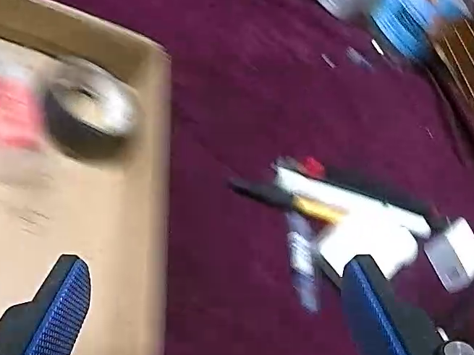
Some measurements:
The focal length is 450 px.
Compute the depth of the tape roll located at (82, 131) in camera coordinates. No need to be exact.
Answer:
approx. 23 cm
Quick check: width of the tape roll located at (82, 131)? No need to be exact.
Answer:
approx. 6 cm
